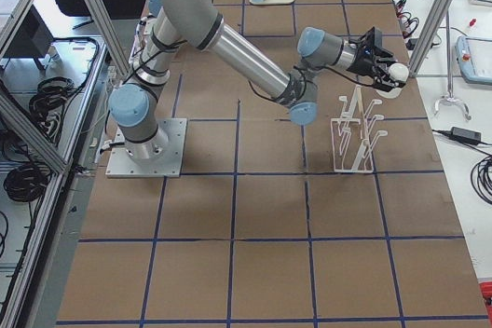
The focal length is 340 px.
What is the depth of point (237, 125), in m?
1.29
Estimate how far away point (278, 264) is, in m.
1.02
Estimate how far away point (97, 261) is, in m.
1.03
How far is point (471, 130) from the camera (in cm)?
132.5
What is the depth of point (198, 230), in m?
1.08
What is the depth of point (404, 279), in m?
0.99
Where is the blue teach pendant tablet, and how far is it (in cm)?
(486, 61), 152.0 cm
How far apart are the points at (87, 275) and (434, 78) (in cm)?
154.1
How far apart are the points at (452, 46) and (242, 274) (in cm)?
139.6
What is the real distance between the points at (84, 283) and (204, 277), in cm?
34.9
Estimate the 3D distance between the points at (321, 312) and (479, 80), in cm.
121.8
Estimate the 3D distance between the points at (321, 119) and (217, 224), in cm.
55.9
